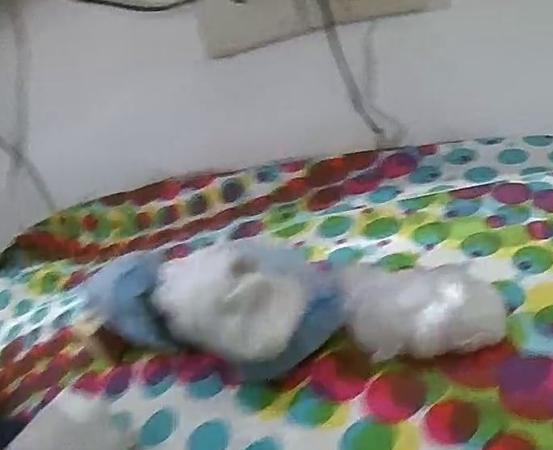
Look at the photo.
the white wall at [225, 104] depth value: 0.412 metres.
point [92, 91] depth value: 0.430 metres.
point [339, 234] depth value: 0.320 metres.
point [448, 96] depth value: 0.362 metres.
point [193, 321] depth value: 0.208 metres.
